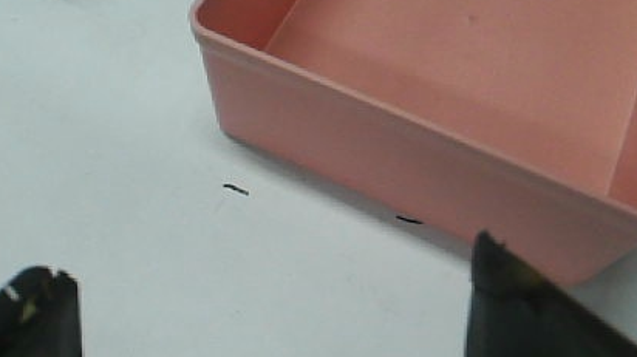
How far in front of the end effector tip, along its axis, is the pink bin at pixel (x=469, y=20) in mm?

389 millimetres.

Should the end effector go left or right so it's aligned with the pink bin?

Right.

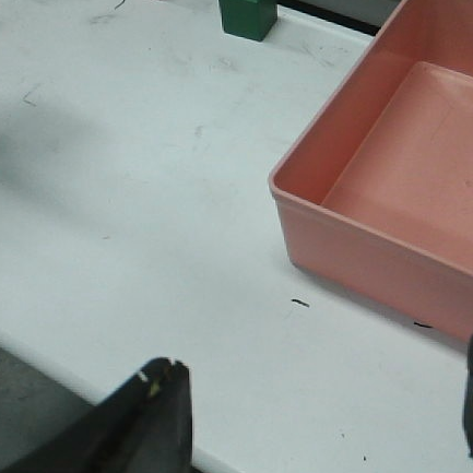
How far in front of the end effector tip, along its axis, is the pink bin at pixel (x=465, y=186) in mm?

389 millimetres.

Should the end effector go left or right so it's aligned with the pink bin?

Right.

